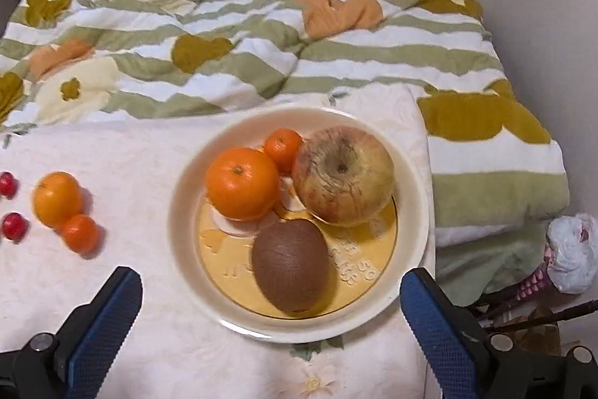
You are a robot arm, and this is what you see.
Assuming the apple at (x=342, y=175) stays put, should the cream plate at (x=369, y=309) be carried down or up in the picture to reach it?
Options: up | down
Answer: up
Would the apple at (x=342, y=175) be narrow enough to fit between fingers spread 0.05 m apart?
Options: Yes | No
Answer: No
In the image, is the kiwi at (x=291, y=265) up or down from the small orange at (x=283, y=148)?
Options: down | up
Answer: down
